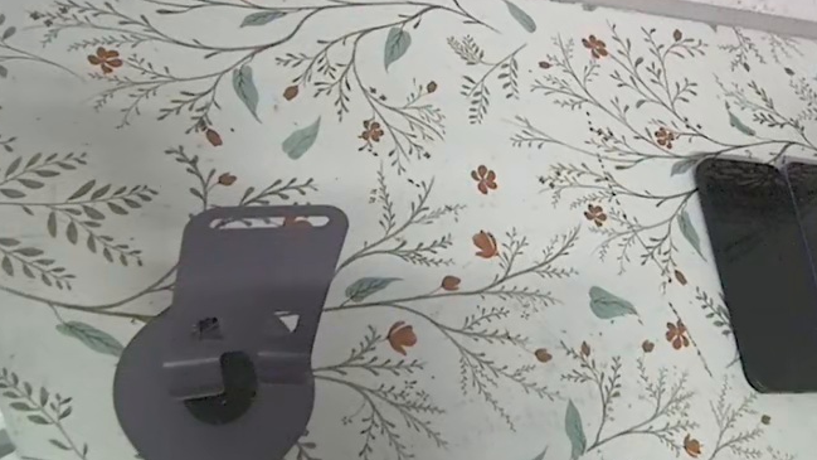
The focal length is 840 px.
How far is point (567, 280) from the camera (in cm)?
46.8
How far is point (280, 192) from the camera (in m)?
0.427
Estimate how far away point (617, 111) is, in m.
0.543
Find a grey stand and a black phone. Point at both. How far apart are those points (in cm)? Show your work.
Grey stand: at (214, 367), depth ≈ 32.5 cm
Black phone: at (743, 193), depth ≈ 54.4 cm
Gap in the image plane ≈ 27.5 cm
Depth gap = 54.4 - 32.5 = 21.9 cm
Straight-line distance = sqrt(gap in the image plane^2 + depth gap^2) = sqrt(27.5^2 + 21.9^2) = 35.2 cm
